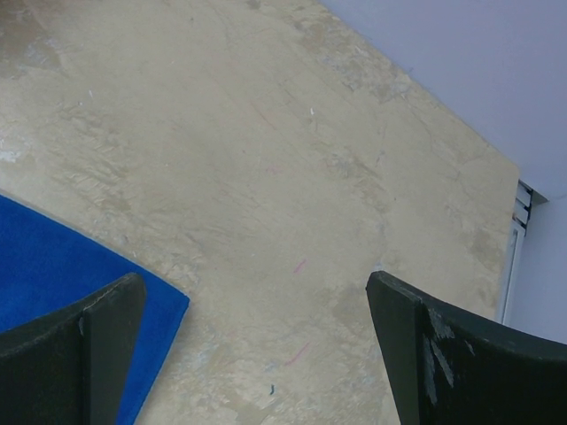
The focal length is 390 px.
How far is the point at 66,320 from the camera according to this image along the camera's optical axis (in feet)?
0.295

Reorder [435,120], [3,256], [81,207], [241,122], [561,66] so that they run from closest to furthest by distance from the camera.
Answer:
[3,256] < [81,207] < [241,122] < [561,66] < [435,120]

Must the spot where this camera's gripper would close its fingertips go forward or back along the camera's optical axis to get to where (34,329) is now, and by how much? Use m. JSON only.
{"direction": "back", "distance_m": 0.063}

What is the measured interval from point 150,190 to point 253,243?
0.095 m

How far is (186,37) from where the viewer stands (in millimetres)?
356

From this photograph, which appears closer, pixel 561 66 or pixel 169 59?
pixel 169 59

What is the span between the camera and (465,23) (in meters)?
0.411

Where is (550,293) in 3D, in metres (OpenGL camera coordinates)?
(0.312, -0.095, -0.463)

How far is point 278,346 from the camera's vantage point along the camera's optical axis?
30.8 cm

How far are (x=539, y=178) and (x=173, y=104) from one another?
1.588 ft

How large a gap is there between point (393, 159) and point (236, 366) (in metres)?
0.273

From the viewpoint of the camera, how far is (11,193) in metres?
0.254

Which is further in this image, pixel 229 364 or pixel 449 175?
pixel 449 175

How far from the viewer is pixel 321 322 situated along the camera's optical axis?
1.087 feet

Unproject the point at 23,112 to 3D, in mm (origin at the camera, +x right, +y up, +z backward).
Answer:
(-193, 74, -272)

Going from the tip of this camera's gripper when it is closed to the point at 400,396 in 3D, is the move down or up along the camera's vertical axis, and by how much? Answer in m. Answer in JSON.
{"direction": "down", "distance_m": 0.028}

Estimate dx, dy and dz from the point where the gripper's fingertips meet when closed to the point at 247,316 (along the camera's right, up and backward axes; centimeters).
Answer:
(-1.8, -5.4, -15.6)

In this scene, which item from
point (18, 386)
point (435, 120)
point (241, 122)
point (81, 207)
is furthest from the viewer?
point (435, 120)

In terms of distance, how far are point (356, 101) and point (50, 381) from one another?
40.7cm

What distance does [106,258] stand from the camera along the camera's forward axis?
0.853 feet

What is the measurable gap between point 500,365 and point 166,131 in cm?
30.0

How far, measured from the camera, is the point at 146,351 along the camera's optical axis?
25.1 cm

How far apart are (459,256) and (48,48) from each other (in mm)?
440

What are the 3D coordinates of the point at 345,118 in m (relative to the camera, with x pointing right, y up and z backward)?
(0.065, 0.100, -0.415)

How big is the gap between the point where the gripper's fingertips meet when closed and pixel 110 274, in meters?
0.156

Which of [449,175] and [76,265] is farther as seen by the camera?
[449,175]

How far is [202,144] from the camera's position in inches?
13.02
